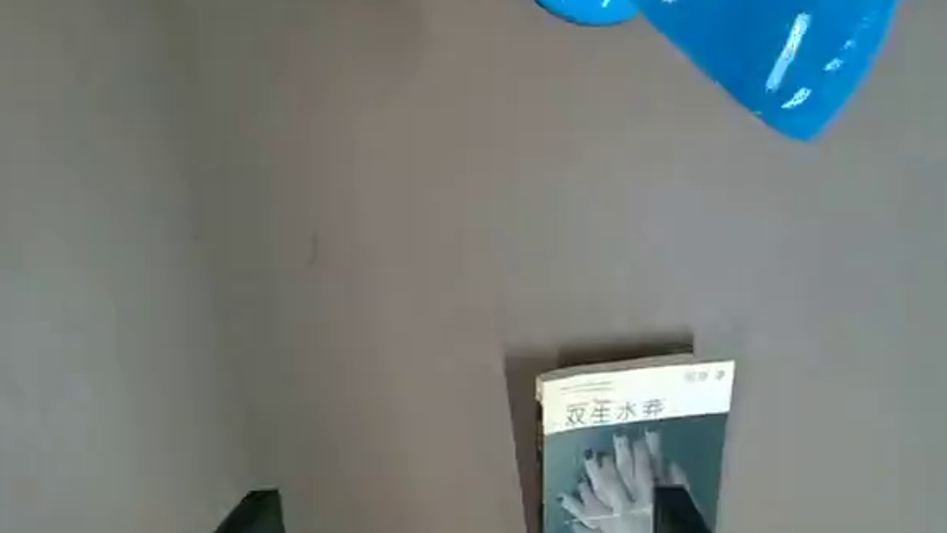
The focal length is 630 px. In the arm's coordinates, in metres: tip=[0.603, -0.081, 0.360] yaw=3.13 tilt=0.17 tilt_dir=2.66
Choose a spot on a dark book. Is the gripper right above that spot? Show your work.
Dark book: at (629, 465)
Going straight down, the gripper lands at: (430, 255)
Offset right in the image ≈ 0.163 m
Offset up in the image ≈ -0.186 m
Image right, in the arm's axes = (cos(yaw), sin(yaw)) = (cos(3.13), sin(3.13)) = (-1.000, 0.012)
Image up, in the arm's axes = (-sin(yaw), cos(yaw)) = (-0.012, -1.000)
Move = offset right * image right + offset up * image up = 0.163 * (-1.000, 0.012) + (-0.186) * (-0.012, -1.000) = (-0.161, 0.188) m
Target = tip + move = (0.603, -0.081) + (-0.161, 0.188) = (0.442, 0.107) m
Length of the move = sqrt((-0.161)^2 + 0.188^2) = 0.248 m
Lined up (within 0.02 m)? 0.248 >= 0.02, so no
